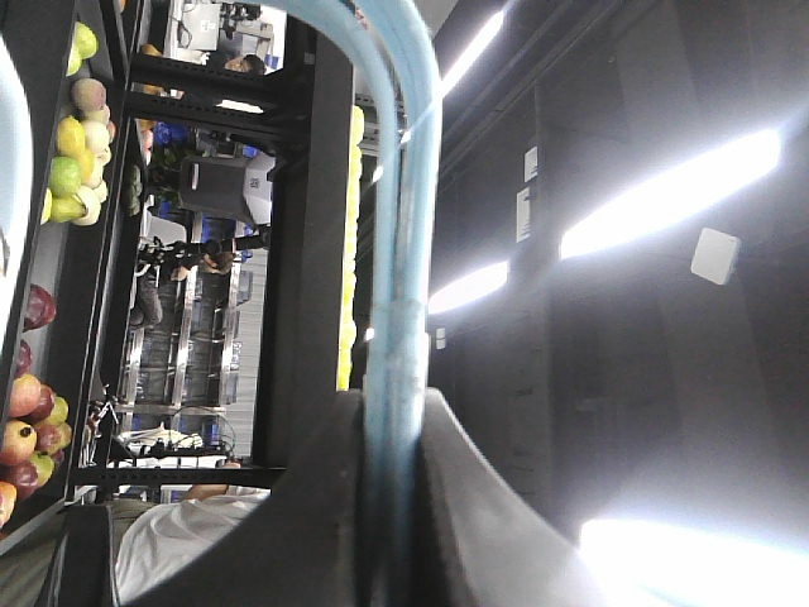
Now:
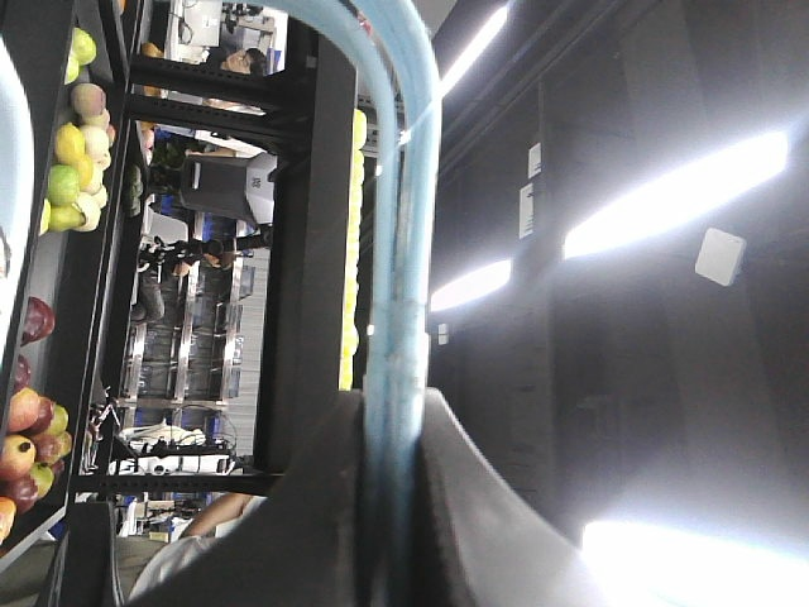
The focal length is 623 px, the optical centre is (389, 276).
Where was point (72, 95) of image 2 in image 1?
[73, 90]
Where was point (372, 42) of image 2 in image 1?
moved
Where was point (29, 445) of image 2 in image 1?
[30, 431]
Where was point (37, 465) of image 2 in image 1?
[37, 454]
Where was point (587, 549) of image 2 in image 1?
[585, 549]
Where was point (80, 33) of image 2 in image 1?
[81, 27]
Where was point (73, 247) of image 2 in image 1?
[74, 241]
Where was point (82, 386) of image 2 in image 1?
[82, 377]
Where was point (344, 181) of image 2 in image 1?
[342, 178]
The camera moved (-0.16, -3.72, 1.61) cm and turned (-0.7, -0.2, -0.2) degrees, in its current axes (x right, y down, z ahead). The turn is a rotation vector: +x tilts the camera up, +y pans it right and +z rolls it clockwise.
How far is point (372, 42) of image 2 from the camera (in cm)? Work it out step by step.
Same point in image 1: it moved, so can't triangulate
Estimated depth ≈ 10.5 cm
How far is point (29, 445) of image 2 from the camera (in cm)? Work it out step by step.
Same point in image 1: (30, 431)
Lens distortion: small
Corrected for the turn = (30, 431) rotated by (0.7, 0.2, 0.2) degrees = (33, 421)
Shift in y = 421 - 445 = -24 px
Pixels from centre = 421 - 276 = 145 px
Depth = (focal length · move down - pixels from centre · move ahead) / shift = (623 · (-3.72) - 145 · 1.61) / (-24) = (-2317.56 - 233.45) / (-24) = -2551.01 / (-24) = 106.3 cm
